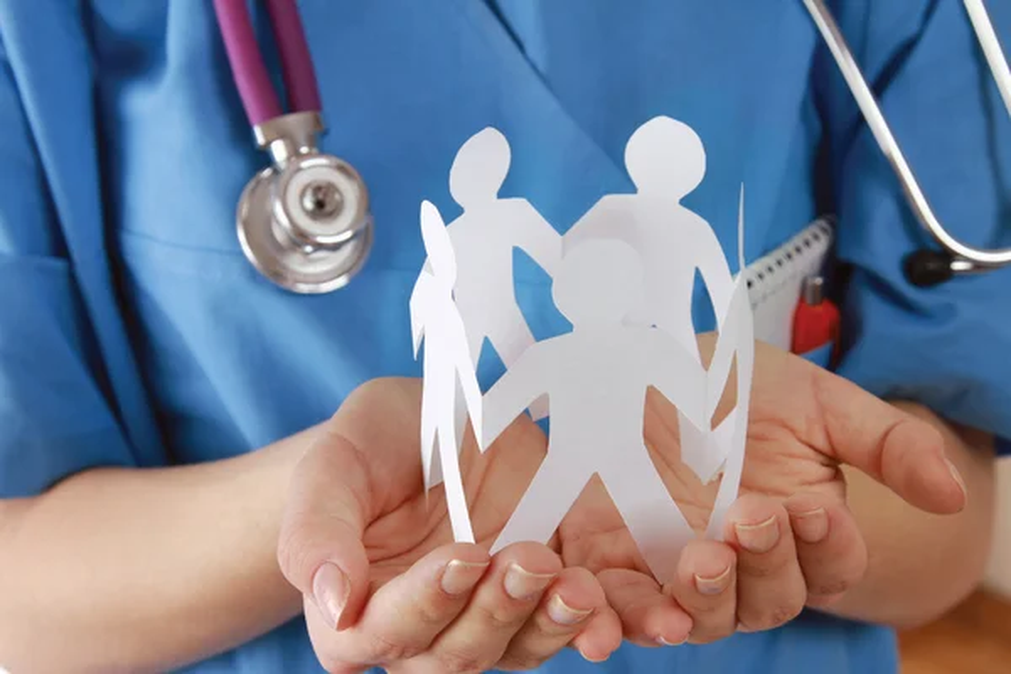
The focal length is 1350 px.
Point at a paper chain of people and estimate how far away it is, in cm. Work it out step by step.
Position in the image: (599, 351)
Edges: (497, 132), (663, 580)
Size in the image = sqrt((663 - 497)^2 + (580 - 132)^2) = 478 px
Actual size ≈ 12.3 cm
Distance from the camera = focal length * actual size / size in the image = 1350 * 12.3 / 478 = 34.7 cm
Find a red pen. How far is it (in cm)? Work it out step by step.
Position in the image: (814, 319)
Edges: (811, 351), (818, 277)
Size in the image = sqrt((818 - 811)^2 + (351 - 277)^2) = 74 px
Actual size ≈ 2.6 cm
Distance from the camera = focal length * actual size / size in the image = 1350 * 2.6 / 74 = 47.4 cm
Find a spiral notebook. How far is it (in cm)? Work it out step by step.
Position in the image: (786, 280)
Edges: (755, 337), (819, 219)
Size in the image = sqrt((819 - 755)^2 + (337 - 219)^2) = 134 px
Actual size ≈ 4.5 cm
Distance from the camera = focal length * actual size / size in the image = 1350 * 4.5 / 134 = 45.3 cm
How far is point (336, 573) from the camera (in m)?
0.298
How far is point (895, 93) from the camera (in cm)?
44.7
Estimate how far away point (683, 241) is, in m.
0.372
